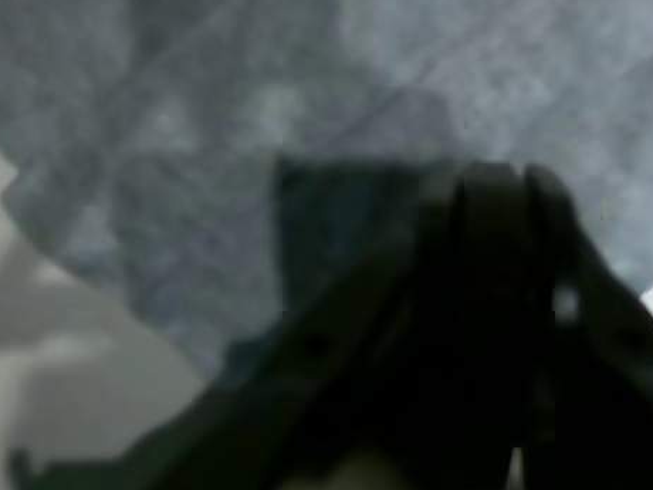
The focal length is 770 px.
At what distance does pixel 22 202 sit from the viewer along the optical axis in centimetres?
19.1

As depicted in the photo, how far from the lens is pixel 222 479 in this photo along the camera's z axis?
7.1 centimetres

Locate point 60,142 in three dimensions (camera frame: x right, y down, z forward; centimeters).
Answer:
(-5.7, -2.2, 18.7)

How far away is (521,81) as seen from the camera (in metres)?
0.176

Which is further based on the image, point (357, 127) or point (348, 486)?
point (357, 127)

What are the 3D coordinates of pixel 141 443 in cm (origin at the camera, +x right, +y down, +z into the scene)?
(-4.4, 5.0, 20.2)

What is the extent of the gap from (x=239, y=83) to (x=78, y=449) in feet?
0.325

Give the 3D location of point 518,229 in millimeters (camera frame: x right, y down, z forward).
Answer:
(26, -2, 100)

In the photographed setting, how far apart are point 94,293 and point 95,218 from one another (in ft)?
0.059

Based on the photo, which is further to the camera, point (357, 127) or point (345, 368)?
point (357, 127)

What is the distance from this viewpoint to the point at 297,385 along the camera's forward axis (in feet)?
0.271

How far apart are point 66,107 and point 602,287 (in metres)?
0.134

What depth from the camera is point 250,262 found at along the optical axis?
7.41 inches

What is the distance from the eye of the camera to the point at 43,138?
18.8 cm

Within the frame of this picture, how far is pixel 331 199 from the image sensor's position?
0.184 m

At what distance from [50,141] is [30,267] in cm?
3.0

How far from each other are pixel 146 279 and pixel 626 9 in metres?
0.128

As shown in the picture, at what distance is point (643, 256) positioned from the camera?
0.592 feet

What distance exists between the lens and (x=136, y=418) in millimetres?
201

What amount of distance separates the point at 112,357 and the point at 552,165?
11.5cm

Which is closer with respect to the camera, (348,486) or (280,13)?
(348,486)
